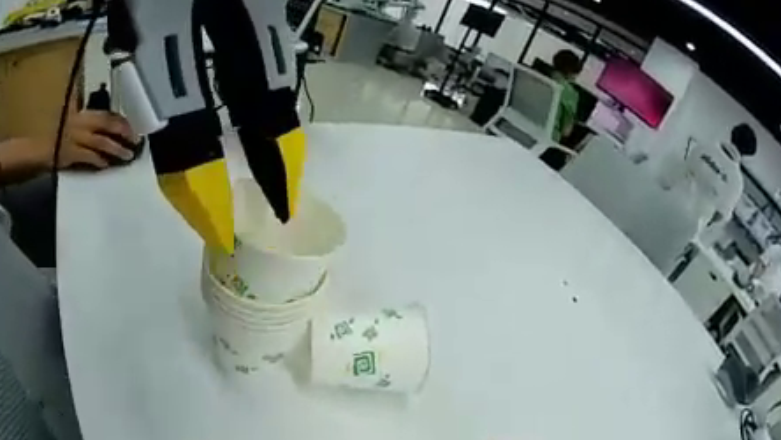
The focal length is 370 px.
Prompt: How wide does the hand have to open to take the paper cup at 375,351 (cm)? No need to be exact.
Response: 6 cm

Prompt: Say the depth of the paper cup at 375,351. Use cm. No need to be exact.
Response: 25 cm

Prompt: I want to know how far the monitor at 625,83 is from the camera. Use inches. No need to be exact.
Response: 72 in

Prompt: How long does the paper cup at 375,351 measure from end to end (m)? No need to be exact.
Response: 0.08 m

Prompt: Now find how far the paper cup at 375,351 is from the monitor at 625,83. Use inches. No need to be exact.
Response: 114 in

